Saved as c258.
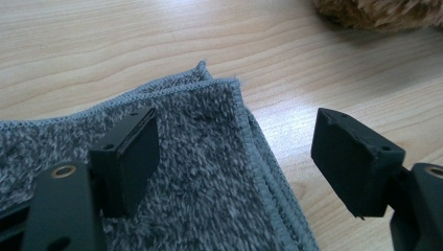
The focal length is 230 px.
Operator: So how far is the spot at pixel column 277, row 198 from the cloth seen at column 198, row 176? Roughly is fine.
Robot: approx 4 centimeters
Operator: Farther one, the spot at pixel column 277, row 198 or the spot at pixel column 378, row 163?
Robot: I'd go with the spot at pixel column 277, row 198.
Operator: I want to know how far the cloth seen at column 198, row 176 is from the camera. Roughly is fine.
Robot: 12 centimeters or so.
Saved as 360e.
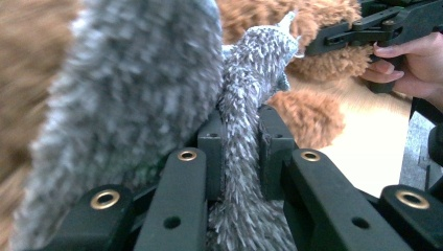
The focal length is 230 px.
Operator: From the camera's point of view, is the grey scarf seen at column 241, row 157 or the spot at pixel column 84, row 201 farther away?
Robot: The grey scarf seen at column 241, row 157 is further.
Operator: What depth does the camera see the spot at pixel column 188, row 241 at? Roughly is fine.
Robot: Looks like 5 centimeters.
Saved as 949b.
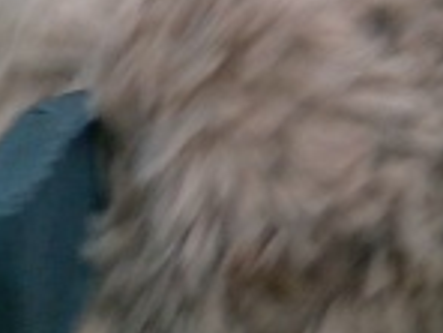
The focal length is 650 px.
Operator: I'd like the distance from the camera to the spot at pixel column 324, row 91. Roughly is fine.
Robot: That's 8 centimeters.
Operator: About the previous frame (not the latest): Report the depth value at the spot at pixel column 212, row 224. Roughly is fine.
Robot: Estimated at 8 centimeters.
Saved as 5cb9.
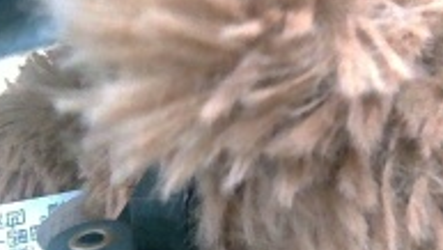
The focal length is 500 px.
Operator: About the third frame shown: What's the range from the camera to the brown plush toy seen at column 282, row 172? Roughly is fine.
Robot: 8 centimeters from the camera.
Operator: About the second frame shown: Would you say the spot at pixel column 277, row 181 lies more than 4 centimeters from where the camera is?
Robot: Yep.
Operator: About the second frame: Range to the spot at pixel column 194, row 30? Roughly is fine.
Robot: Its depth is about 10 centimeters.
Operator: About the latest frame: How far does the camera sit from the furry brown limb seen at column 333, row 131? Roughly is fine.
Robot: That's 7 centimeters.
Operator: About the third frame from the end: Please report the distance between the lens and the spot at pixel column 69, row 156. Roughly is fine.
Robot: 8 centimeters from the camera.
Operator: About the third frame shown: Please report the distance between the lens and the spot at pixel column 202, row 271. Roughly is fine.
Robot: 8 centimeters, roughly.
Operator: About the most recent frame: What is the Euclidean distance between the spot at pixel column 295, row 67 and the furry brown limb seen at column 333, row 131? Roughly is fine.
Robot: 1 centimeter or so.
